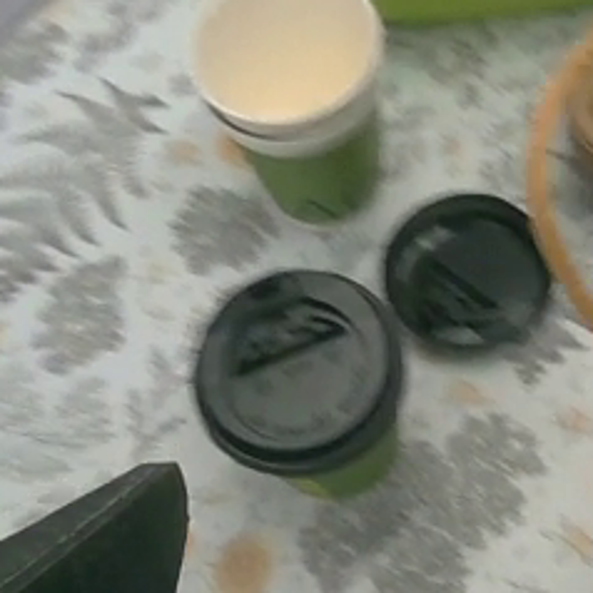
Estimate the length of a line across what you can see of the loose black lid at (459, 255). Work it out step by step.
Physical size: about 9.1 cm
Endpoints: (443, 196), (485, 353)
Apparent size = sqrt((485 - 443)^2 + (353 - 196)^2) = 163 px
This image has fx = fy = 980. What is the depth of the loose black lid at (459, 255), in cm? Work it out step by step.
Depth = focal length * physical size / apparent size = 980 * 9.1 / 163 = 54.7 cm
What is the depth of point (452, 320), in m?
0.519
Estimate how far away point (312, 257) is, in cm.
54.7
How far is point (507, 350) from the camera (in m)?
0.518
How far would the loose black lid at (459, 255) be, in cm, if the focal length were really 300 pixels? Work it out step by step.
Depth = focal length * physical size / apparent size = 300 * 9.1 / 163 = 16.7 cm
